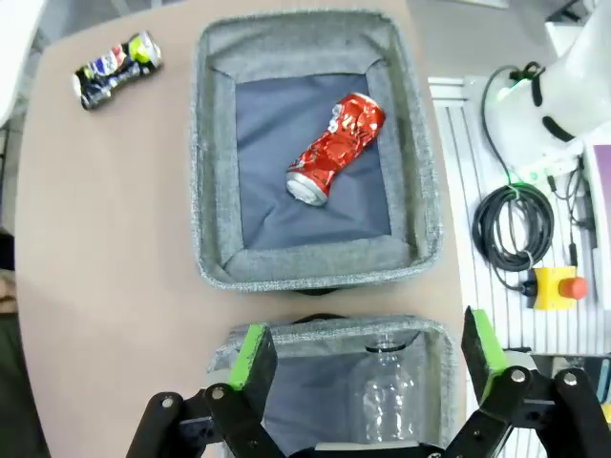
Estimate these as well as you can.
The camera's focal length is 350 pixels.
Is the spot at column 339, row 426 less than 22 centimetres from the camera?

no

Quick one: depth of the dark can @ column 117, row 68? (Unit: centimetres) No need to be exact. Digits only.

36

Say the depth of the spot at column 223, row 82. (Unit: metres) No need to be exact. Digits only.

0.38

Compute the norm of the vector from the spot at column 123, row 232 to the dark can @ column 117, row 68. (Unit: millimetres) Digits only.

211

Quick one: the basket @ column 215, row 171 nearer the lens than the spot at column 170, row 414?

no

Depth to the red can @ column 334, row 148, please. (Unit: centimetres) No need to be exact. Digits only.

35

